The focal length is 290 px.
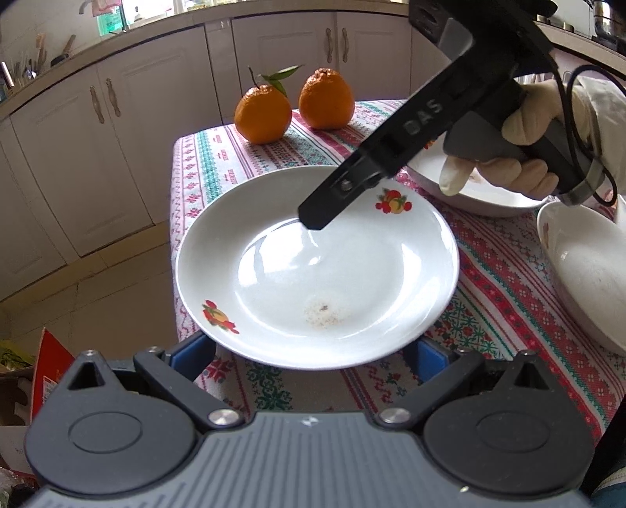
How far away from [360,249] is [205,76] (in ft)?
2.951

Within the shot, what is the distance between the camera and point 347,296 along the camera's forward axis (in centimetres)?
18.0

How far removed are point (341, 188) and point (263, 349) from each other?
0.287 ft

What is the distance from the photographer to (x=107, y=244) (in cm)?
97.3

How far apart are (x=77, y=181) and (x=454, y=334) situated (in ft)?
3.738

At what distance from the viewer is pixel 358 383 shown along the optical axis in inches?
5.68

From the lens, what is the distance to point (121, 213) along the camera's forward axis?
93.0cm

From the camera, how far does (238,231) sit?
21.3 centimetres

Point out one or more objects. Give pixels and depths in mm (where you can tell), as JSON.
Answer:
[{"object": "white bowl", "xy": [578, 273]}, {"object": "white plate", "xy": [313, 273], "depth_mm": 195}, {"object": "patterned tablecloth", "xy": [488, 281], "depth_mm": 185}]

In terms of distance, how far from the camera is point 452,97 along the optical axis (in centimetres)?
10.2

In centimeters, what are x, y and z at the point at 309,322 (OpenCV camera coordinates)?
(0.0, 3.4, 16.6)

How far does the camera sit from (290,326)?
0.535 feet

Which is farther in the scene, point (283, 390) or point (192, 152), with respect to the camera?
point (192, 152)

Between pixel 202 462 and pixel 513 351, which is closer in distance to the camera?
pixel 202 462

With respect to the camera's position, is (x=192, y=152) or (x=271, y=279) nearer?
(x=271, y=279)

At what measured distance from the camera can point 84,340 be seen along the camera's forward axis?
2.626 ft

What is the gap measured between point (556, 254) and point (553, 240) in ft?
0.043

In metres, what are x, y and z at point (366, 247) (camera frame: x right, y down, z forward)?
(0.041, -0.011, 0.208)
